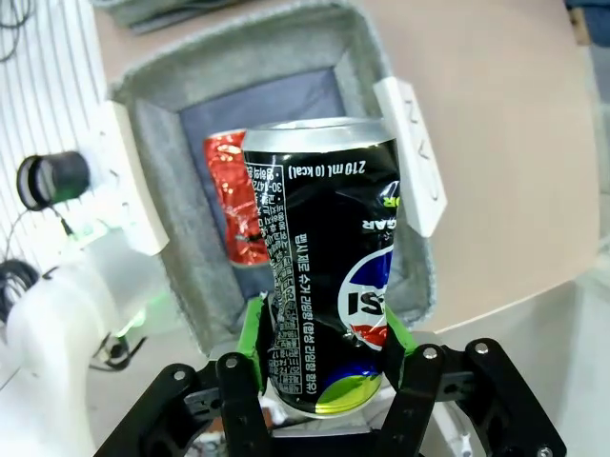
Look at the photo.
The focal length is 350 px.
**Question:** Estimate how far from the lens the basket at 182,182 is. (Unit: mm) Leave out the unit.
**Answer:** 330

**Question:** Compared with the point at 450,228, is the red can at 233,200 farther from the camera? Answer yes or no.
**Answer:** no

**Question:** Estimate the camera's range to the black-and-silver can at 324,287. (Unit: mm) Leave out the unit.
**Answer:** 108

**Question:** camera to the point at 244,201 distance pls
(Unit: mm) Leave out the unit.
**Answer:** 303

**Question:** How far off is the point at 450,228 from the black-and-silver can at 324,287 in mm? Leave out the unit.
**Answer:** 314

**Question:** Tell me if the point at 294,50 is farther away than the point at 478,139. Answer yes or no.
**Answer:** no

